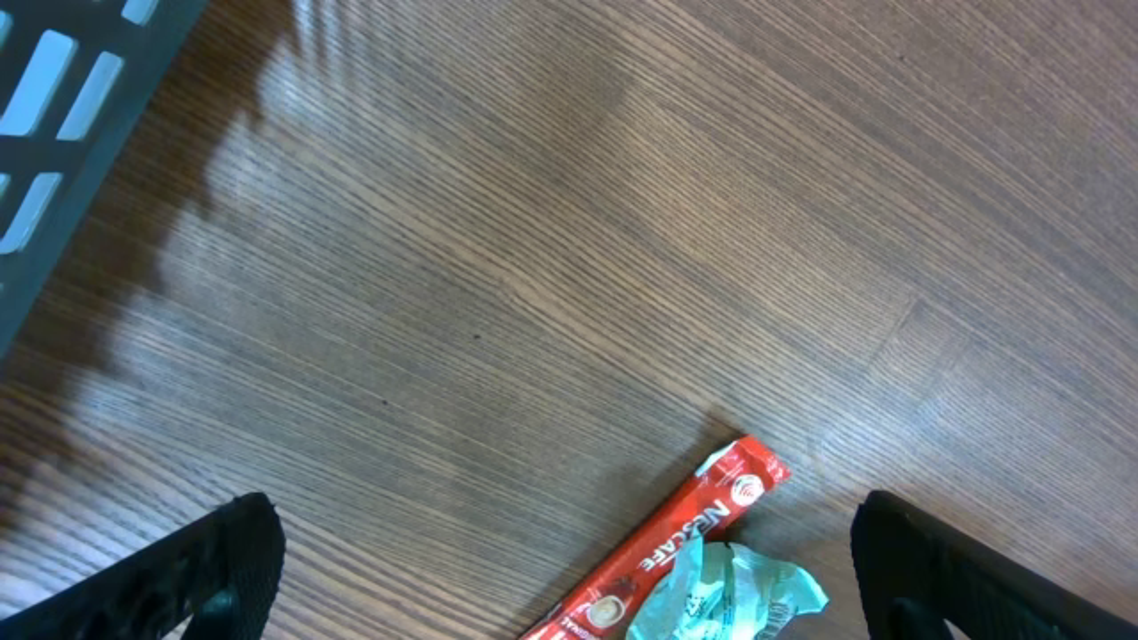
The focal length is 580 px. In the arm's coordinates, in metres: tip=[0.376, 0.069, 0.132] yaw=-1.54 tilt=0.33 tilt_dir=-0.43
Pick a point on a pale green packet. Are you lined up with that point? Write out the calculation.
Pale green packet: at (729, 596)
Going straight down, the gripper lands at: (515, 346)
Gap right in the picture ≈ 0.080 m
Gap up in the picture ≈ -0.094 m
Picture right, in the arm's axes = (cos(yaw), sin(yaw)) = (cos(-1.54), sin(-1.54)) = (0.031, -1.000)
Picture up, in the arm's axes = (-sin(yaw), cos(yaw)) = (1.000, 0.031)
Move = gap right × picture right + gap up × picture up = 0.080 × (0.031, -1.000) + (-0.094) × (1.000, 0.031) = (-0.092, -0.083) m
New position = tip + move = (0.376, 0.069) + (-0.092, -0.083) = (0.284, -0.014) m
Distance to move = √((-0.092)² + (-0.083)²) = 0.124 m
Lined up (within 0.02 m)? 0.124 ≥ 0.02, so no
